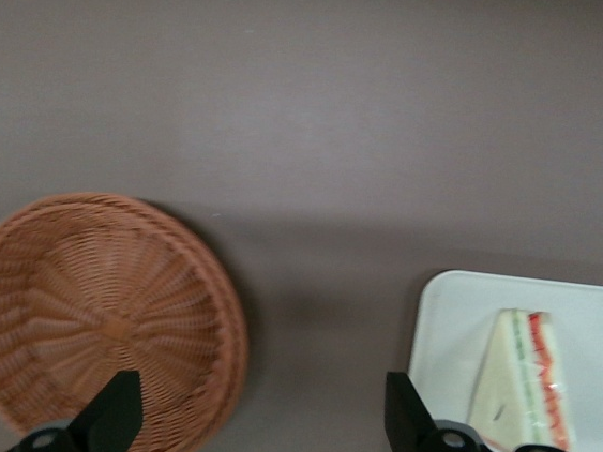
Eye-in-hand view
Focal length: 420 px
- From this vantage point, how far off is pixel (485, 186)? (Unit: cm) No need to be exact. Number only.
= 42
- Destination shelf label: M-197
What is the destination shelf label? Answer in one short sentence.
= The destination shelf label is M-197.
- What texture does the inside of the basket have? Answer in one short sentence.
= It has a woven texture with ribs spreading out from the centre.
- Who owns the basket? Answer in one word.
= Unknown
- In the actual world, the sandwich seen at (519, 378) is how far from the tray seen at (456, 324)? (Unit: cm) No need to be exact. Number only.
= 8
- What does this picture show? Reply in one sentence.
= A round brown woven basket and a white tray holding a wedge-shaped sandwich sit on a plain grey surface, with dark gripper fingers at the bottom edge.
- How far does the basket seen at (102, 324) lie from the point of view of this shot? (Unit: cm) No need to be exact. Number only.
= 44
